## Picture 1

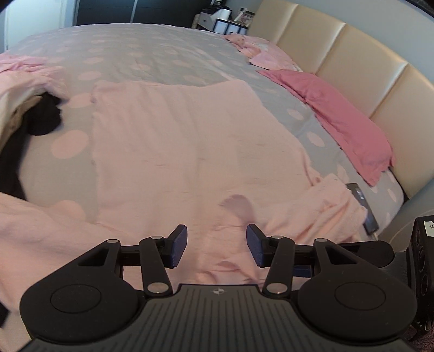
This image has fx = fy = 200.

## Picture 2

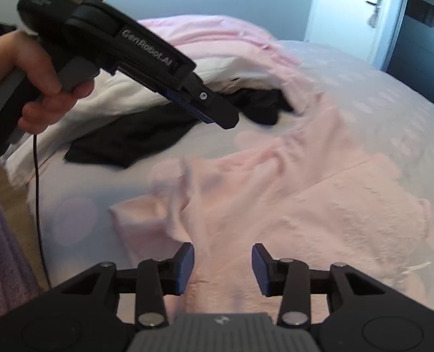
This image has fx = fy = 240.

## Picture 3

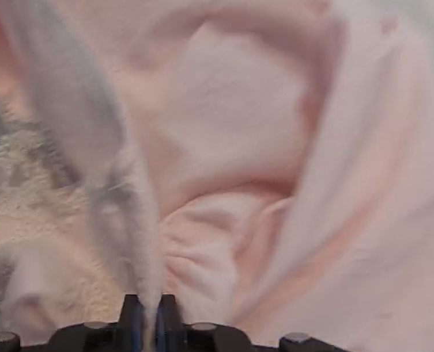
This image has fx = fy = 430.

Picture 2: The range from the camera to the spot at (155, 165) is 34.2 centimeters.
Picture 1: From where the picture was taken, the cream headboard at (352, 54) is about 78.9 centimeters away.
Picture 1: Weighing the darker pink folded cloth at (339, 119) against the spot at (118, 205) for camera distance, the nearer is the spot at (118, 205).
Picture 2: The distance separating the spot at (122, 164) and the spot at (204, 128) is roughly 15.4 centimeters.
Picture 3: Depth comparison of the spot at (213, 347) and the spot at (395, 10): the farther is the spot at (395, 10).
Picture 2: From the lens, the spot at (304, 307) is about 5.9 centimeters away.
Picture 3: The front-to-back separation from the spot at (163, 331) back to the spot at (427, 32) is 28.7 centimeters.
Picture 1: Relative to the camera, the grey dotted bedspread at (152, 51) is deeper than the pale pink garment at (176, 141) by 31.0 centimeters.
